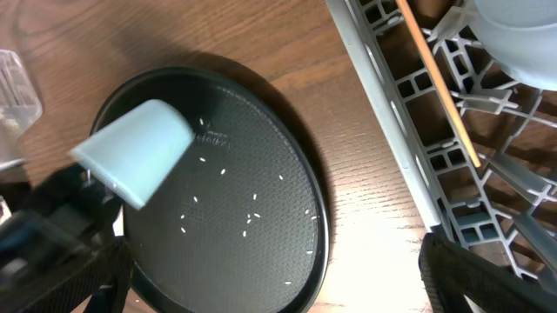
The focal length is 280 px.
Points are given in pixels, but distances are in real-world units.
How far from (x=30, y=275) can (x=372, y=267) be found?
30.0 cm

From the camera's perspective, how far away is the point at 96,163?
0.226 meters

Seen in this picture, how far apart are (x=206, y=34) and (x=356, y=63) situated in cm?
20.7

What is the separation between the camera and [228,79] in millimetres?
304

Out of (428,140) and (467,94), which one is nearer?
(467,94)

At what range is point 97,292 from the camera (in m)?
0.080

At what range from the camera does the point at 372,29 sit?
0.752 feet

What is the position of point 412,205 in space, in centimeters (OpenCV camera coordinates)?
(12.8, 4.7, 26.4)

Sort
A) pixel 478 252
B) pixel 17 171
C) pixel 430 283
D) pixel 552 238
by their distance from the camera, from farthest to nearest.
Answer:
pixel 17 171 → pixel 478 252 → pixel 552 238 → pixel 430 283

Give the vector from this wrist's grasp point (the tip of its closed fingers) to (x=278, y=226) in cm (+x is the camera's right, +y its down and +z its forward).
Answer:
(0.4, 4.6, 22.6)

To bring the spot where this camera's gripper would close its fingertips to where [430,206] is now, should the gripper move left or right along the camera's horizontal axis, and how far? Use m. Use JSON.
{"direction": "right", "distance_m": 0.090}

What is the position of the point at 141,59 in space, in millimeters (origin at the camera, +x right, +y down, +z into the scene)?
(-169, -120, 352)

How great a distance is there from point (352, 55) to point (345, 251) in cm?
21.4

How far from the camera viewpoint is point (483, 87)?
0.692ft

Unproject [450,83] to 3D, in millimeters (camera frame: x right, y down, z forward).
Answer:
(136, -56, 217)

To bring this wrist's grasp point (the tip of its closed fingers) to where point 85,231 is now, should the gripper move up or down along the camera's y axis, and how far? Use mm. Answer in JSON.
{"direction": "down", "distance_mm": 30}

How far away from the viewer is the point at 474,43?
20.4 cm

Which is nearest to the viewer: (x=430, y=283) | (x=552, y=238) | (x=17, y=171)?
(x=430, y=283)

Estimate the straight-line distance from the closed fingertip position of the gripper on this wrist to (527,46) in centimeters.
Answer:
15.8

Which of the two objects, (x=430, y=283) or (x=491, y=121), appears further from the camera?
(x=491, y=121)

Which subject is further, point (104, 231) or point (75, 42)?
point (75, 42)

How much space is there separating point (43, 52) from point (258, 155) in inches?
15.05

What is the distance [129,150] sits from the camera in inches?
9.54

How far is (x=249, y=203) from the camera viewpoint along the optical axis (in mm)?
330

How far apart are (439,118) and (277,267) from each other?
0.772ft

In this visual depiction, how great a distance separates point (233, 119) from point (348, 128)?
12.4cm

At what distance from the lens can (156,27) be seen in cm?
33.3
